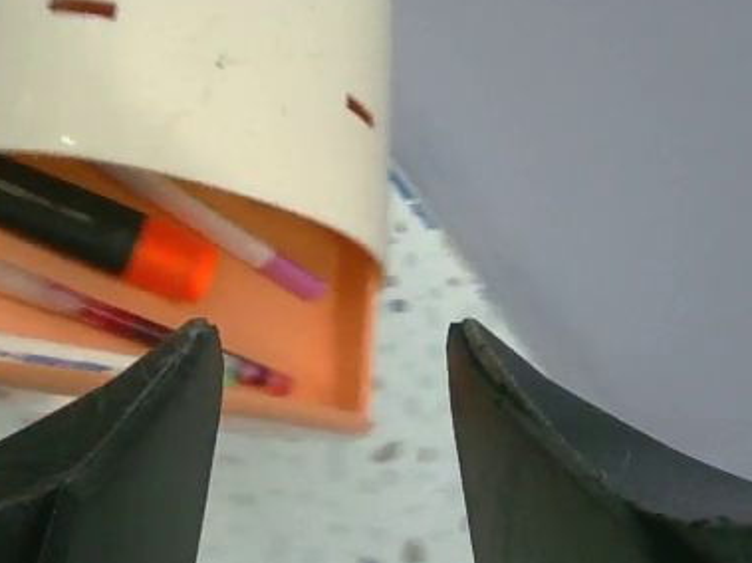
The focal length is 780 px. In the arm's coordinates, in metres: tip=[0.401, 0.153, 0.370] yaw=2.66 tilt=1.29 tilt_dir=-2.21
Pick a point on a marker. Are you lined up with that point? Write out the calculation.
Marker: pixel (258, 252)
Where the gripper would land if it went straight down: (31, 468)
Gap right in the image ≈ 0.054 m
Gap up in the image ≈ 0.079 m
Image right, in the arm's axes = (cos(yaw), sin(yaw)) = (cos(2.66), sin(2.66)) = (-0.886, 0.463)
Image up, in the arm's axes = (-sin(yaw), cos(yaw)) = (-0.463, -0.886)
Move = gap right * image right + gap up * image up = 0.054 * (-0.886, 0.463) + 0.079 * (-0.463, -0.886) = (-0.084, -0.045) m
Target = tip + move = (0.401, 0.153) + (-0.084, -0.045) = (0.317, 0.108) m
Length of the move = sqrt((-0.084)^2 + (-0.045)^2) = 0.095 m
Lined up (within 0.02 m)? 0.095 >= 0.02, so no
